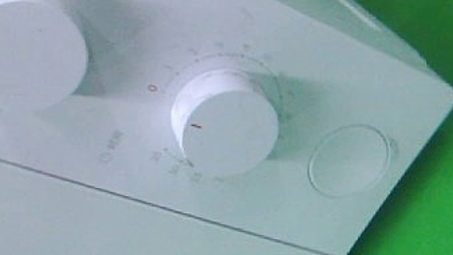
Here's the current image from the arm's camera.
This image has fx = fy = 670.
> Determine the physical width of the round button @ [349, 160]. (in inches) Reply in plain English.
In reality, the round button @ [349, 160] is 1.3 in wide.
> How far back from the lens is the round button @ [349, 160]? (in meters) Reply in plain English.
The distance between the lens and the round button @ [349, 160] is 0.268 m.
